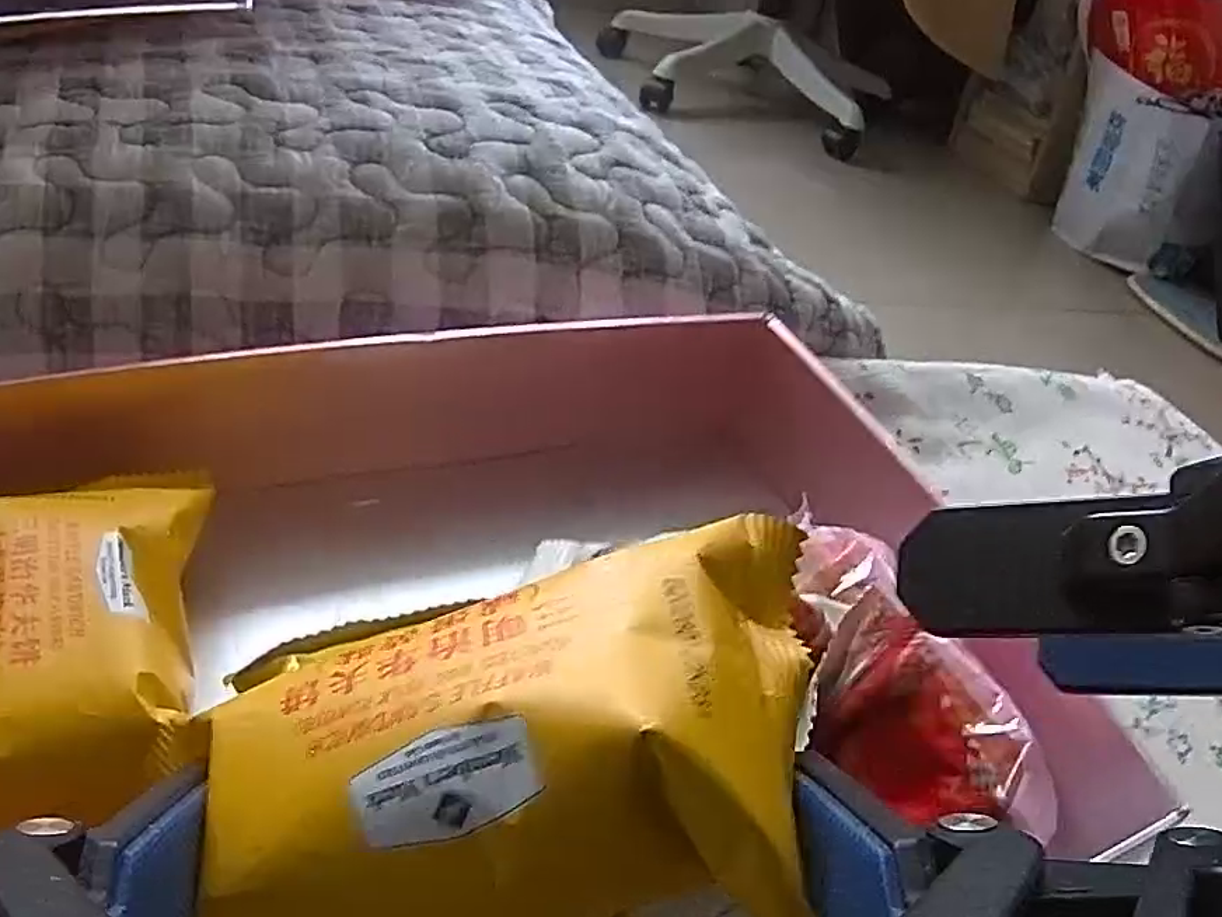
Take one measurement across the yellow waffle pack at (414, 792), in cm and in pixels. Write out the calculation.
Actual size ≈ 7.2 cm
Opposite edges: (204, 825), (795, 735)
Size in the image = √((795 - 204)² + (825 - 735)²) = 598 px
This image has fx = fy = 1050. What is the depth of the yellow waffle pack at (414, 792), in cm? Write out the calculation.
Depth = focal length · actual size / size in the image = 1050 · 7.2 / 598 = 12.6 cm
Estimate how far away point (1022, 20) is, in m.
1.517
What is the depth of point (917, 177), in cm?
159.6
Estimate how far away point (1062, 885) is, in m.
0.085
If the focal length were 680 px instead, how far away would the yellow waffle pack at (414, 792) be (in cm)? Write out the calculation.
Depth = focal length · actual size / size in the image = 680 · 7.2 / 598 = 8.2 cm
